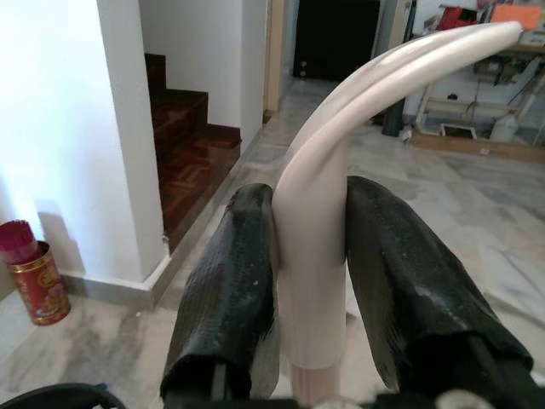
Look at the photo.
How far off is the surface at (52, 123) from whoever took this picture (cm)?
roughly 79.4 cm
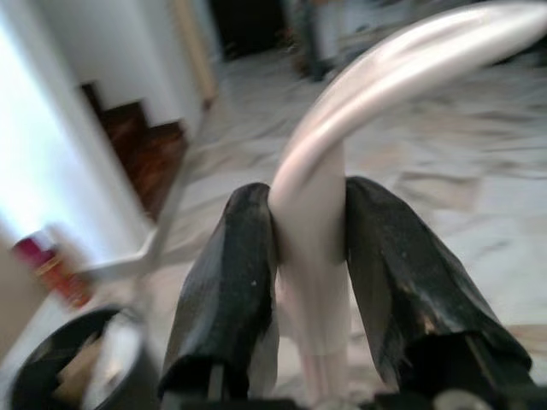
How far off is the surface at (335, 175) from whoever took this picture (cm)?
roughly 7.8 cm
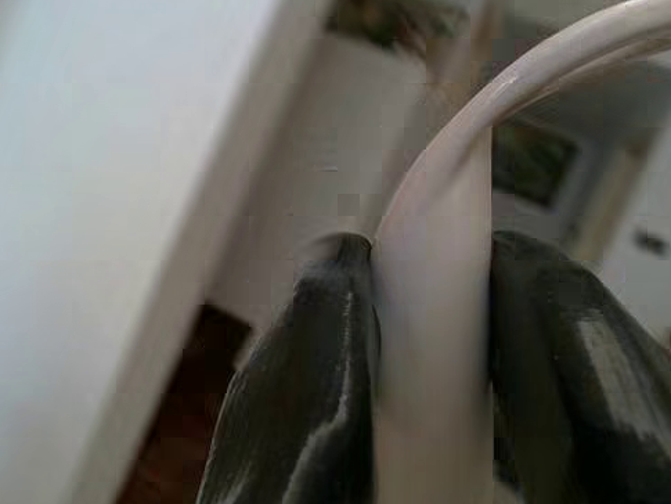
How far off is the surface at (457, 370) from whoever took this picture (cm)?
roughly 8.4 cm
